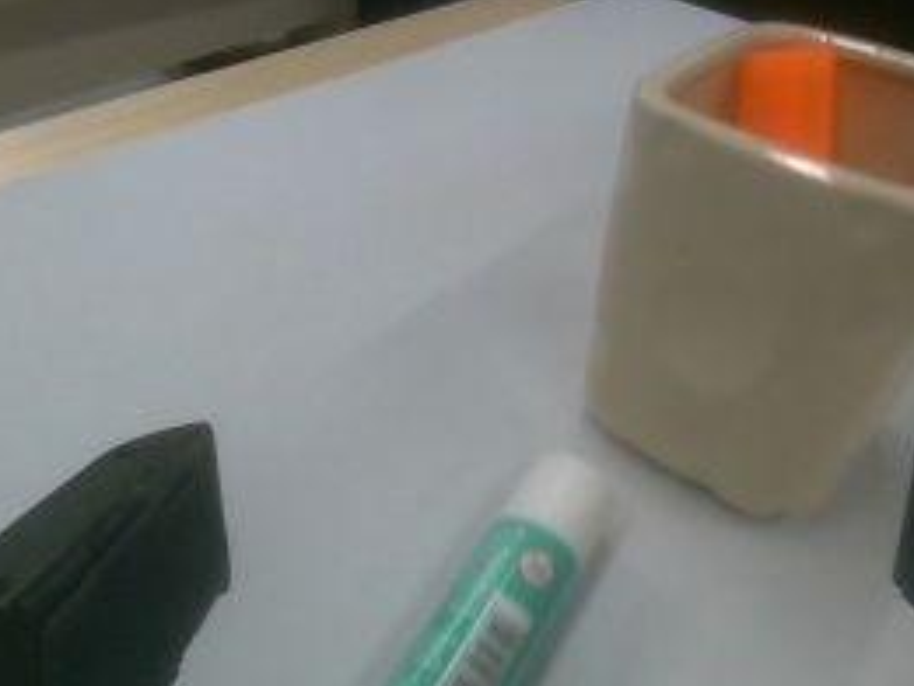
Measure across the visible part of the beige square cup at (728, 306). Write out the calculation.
Real size: about 12.5 cm
Endpoints: (645, 450), (879, 48)
Size in the image = sqrt((879 - 645)^2 + (450 - 48)^2) = 465 px
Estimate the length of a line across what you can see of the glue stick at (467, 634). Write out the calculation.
Real size: about 2.4 cm
Endpoints: (436, 613), (526, 673)
Size in the image = sqrt((526 - 436)^2 + (673 - 613)^2) = 108 px
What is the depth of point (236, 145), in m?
0.373
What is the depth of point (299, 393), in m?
0.252
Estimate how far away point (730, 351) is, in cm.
18.4
